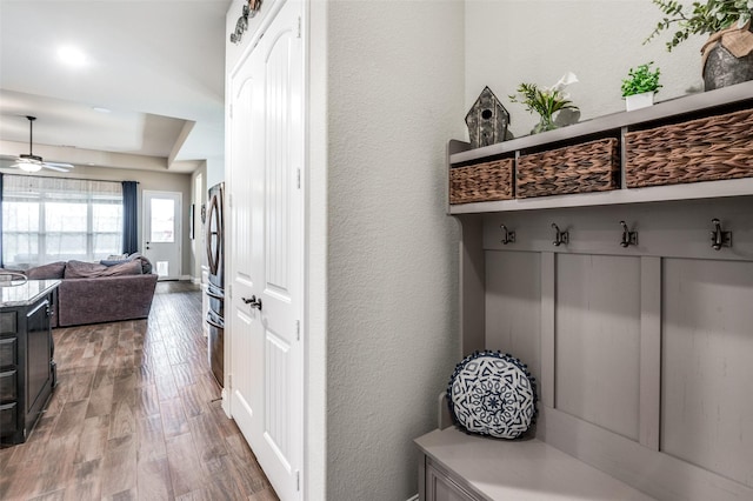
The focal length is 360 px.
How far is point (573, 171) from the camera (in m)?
1.106
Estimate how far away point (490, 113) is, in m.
1.432
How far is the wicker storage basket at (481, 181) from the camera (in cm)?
137.8
